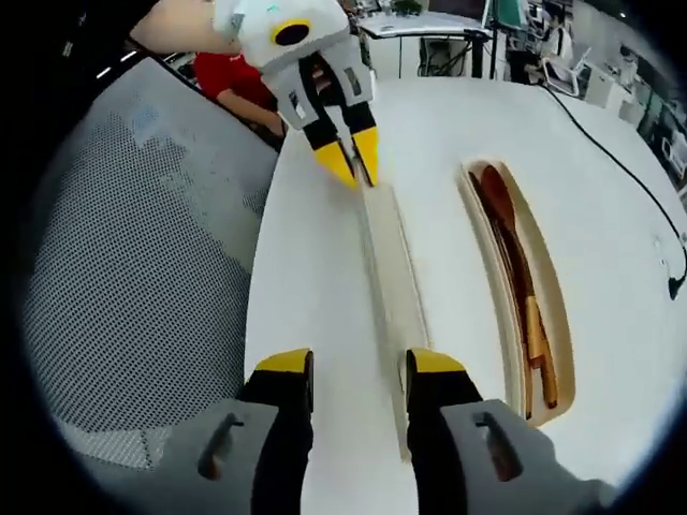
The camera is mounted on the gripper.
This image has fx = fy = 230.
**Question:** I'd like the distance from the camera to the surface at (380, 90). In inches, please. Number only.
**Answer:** 13.7

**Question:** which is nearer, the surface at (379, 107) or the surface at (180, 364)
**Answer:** surface at (180, 364)

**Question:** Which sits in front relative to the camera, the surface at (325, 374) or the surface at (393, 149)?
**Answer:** surface at (325, 374)

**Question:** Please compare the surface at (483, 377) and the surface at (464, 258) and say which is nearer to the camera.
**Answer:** surface at (483, 377)

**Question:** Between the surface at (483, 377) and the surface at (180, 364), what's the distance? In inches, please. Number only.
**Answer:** 9.6

